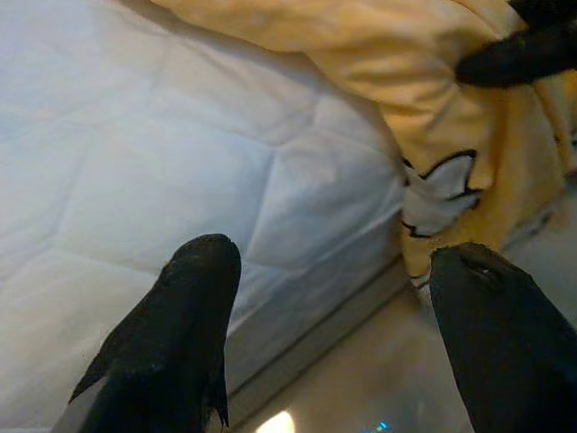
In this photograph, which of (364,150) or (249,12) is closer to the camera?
(249,12)

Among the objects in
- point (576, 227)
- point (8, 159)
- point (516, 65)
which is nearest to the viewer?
point (516, 65)

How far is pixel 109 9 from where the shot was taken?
1.050 ft

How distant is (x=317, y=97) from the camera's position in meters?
0.30

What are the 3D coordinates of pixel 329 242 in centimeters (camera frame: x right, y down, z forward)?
(3.2, 2.1, 32.8)

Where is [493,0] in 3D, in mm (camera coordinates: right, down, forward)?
(125, -132, 251)

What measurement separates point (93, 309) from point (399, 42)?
24.4cm

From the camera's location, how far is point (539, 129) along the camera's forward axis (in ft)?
0.99

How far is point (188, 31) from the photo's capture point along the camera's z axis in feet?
1.00

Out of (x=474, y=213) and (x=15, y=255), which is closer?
(x=15, y=255)

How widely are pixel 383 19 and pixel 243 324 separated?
229 millimetres

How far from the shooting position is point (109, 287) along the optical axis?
257 millimetres

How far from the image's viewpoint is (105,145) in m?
0.27

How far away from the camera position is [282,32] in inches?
10.33

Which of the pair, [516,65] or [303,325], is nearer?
[516,65]

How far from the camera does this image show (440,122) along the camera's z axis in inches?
10.87

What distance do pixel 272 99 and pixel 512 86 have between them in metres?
0.15

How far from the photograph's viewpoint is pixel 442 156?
297 mm

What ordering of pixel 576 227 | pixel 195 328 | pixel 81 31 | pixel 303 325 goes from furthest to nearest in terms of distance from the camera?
1. pixel 576 227
2. pixel 303 325
3. pixel 81 31
4. pixel 195 328

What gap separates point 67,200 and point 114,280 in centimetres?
5.8

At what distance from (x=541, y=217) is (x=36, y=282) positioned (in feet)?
1.47

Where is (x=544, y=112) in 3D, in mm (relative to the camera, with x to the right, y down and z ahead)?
(189, -77, 302)

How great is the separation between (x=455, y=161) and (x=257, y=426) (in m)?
0.62
